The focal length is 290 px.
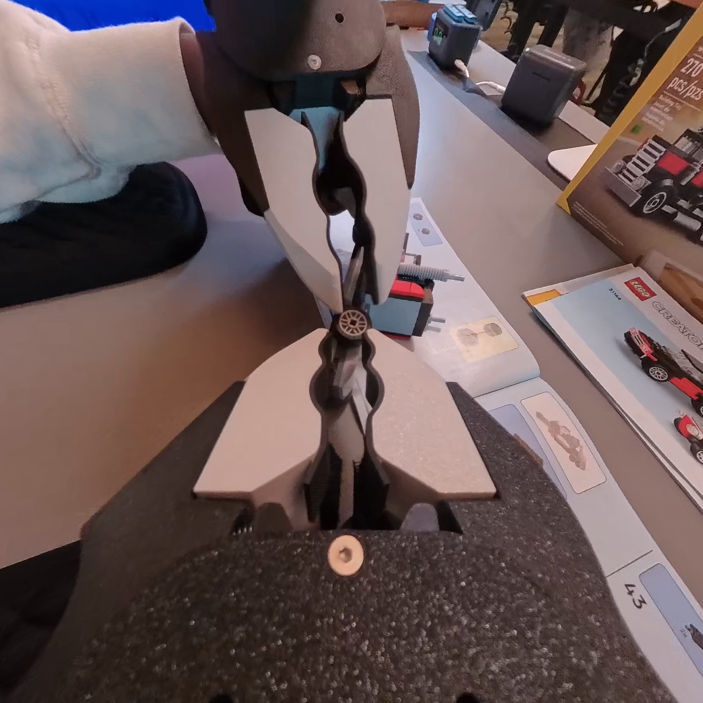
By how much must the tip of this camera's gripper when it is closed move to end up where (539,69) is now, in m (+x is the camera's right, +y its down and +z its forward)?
(0.236, -0.343, 0.222)

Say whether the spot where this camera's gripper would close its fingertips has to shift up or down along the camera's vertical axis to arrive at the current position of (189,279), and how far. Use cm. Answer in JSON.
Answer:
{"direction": "up", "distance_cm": 4.3}

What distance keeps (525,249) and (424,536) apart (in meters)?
0.284

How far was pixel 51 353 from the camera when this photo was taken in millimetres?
173

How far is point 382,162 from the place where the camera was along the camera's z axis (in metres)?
0.137

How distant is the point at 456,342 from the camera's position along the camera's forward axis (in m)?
0.205

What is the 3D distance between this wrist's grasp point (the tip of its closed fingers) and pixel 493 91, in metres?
0.533

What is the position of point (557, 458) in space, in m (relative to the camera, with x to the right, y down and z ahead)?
(0.118, 0.061, 0.169)

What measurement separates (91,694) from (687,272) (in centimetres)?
37.5

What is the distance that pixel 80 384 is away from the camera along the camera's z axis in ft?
0.542

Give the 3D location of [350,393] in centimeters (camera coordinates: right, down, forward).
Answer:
(-0.1, 2.5, 17.7)

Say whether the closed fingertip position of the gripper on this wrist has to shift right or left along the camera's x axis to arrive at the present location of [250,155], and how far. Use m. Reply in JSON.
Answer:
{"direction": "left", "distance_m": 0.041}

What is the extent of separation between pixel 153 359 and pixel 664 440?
31.6 centimetres

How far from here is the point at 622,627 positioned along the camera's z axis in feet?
0.151

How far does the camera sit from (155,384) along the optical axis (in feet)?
0.556

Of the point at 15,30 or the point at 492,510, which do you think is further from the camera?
the point at 15,30

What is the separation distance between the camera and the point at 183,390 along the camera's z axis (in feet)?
0.556

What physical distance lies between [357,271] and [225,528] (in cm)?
12.5

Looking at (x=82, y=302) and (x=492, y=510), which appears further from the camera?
(x=82, y=302)

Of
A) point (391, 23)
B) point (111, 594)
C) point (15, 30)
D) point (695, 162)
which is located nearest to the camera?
point (111, 594)

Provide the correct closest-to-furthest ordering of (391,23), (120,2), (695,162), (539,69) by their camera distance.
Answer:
1. (695,162)
2. (120,2)
3. (539,69)
4. (391,23)

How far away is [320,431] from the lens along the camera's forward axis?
0.256 ft

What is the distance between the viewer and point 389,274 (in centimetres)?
14.5

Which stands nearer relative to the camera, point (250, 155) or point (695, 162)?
point (250, 155)

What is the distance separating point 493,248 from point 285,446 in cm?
26.1

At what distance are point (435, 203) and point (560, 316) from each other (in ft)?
0.508

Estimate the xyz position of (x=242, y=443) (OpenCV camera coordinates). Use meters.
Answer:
(-0.027, 0.023, 0.074)
